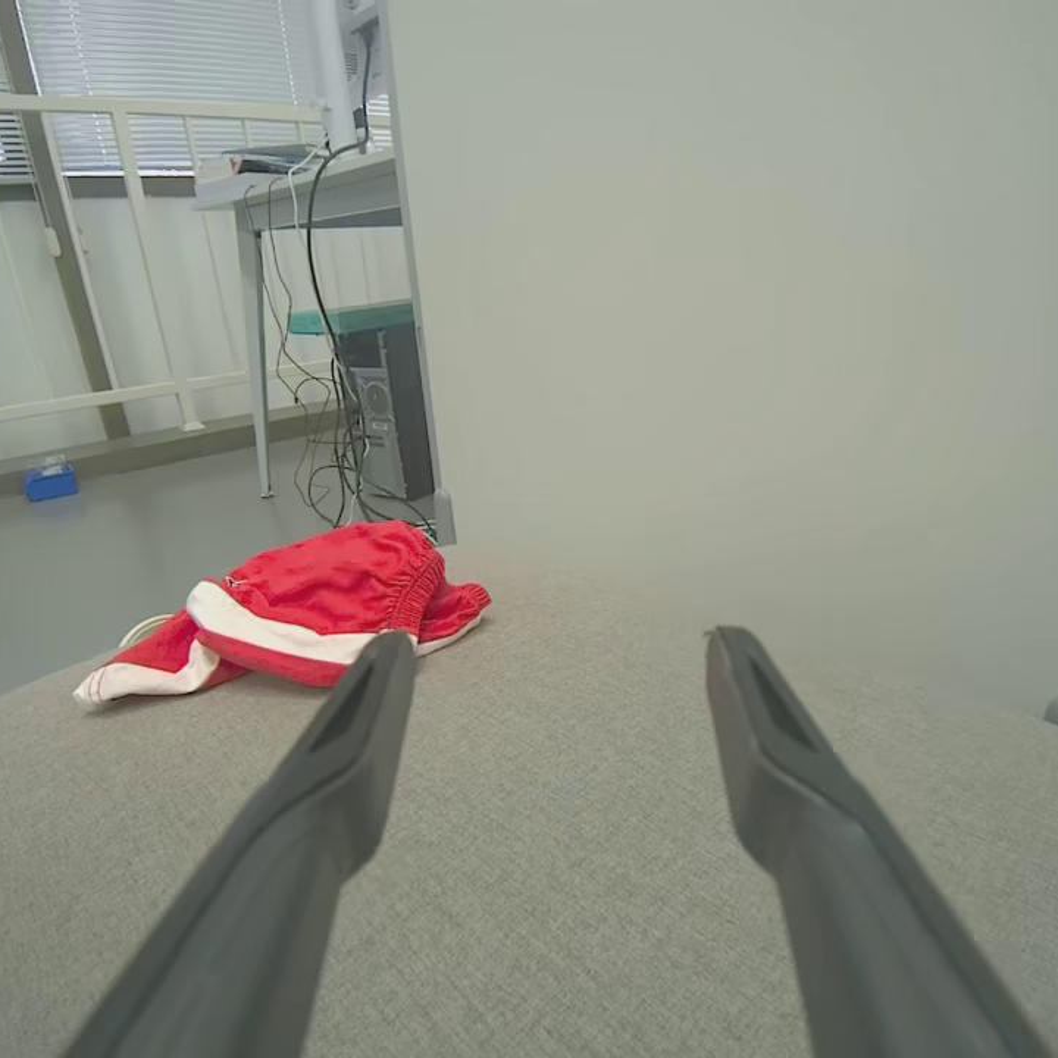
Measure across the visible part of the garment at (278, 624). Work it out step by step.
Physical size: about 21.8 cm
Edge pixels: (76, 689), (444, 571)
Size in the image = sqrt((444 - 76)^2 + (689 - 571)^2) = 386 px
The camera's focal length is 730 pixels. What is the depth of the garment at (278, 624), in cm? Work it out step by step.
Distance = focal length * physical size / size in the image = 730 * 21.8 / 386 = 41.2 cm
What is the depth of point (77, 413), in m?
2.36
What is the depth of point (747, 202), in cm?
66.2
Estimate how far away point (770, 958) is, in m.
0.23
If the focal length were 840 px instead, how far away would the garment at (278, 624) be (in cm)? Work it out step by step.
Distance = focal length * physical size / size in the image = 840 * 21.8 / 386 = 47.4 cm
